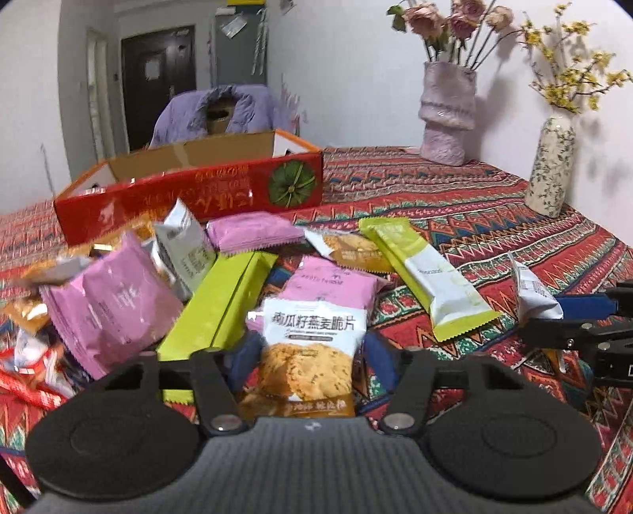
<question>Estimate the real-world distance between the white-and-orange oat crisp packet at pixel <307, 348> and the open red cardboard box at pixel <190, 190>. No need to be exact. Tell me briefly.</question>
<answer>My estimate is 0.23m.</answer>
<question>Using depth, how far is the surface at <131, 72> from the surface at <160, 70>? No need to be exact. Tell me briefly.</question>
<answer>Roughly 0.47m in a straight line.</answer>
<question>depth of the white-and-orange oat crisp packet at pixel <307, 348>
No need to be exact. Tell me briefly.</question>
<answer>Approximately 0.15m.</answer>
